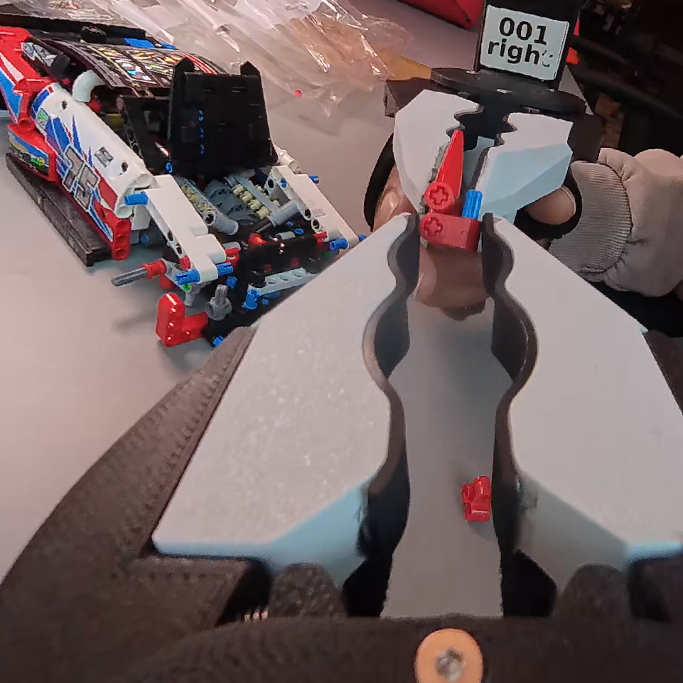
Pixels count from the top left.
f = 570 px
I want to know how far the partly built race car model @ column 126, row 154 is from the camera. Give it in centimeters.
approximately 28.4 cm
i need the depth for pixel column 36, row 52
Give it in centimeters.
approximately 32.6 cm
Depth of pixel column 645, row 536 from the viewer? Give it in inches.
approximately 2.4 in
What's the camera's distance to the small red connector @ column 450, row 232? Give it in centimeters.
approximately 14.0 cm
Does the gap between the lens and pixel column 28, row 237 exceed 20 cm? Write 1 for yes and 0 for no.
1
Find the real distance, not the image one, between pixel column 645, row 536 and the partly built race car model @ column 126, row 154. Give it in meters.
approximately 0.281 m
